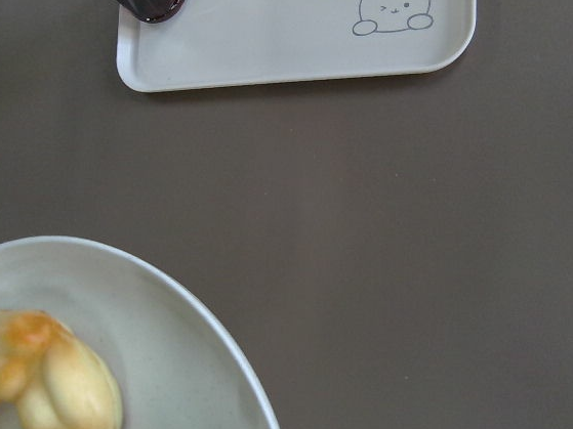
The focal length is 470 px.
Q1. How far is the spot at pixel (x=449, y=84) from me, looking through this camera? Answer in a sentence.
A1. Relative to the camera, the spot at pixel (x=449, y=84) sits at a depth of 344 millimeters.

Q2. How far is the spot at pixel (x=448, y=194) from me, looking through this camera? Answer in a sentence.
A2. Relative to the camera, the spot at pixel (x=448, y=194) sits at a depth of 342 millimeters.

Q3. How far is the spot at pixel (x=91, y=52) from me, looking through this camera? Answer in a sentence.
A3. Relative to the camera, the spot at pixel (x=91, y=52) sits at a depth of 460 millimeters.

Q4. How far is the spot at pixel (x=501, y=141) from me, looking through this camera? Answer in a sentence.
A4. Relative to the camera, the spot at pixel (x=501, y=141) sits at a depth of 331 millimeters.

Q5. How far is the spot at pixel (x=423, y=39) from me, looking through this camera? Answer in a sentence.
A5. Relative to the camera, the spot at pixel (x=423, y=39) sits at a depth of 350 millimeters.

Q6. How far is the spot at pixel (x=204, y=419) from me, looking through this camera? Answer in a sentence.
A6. Relative to the camera, the spot at pixel (x=204, y=419) sits at a depth of 186 millimeters.

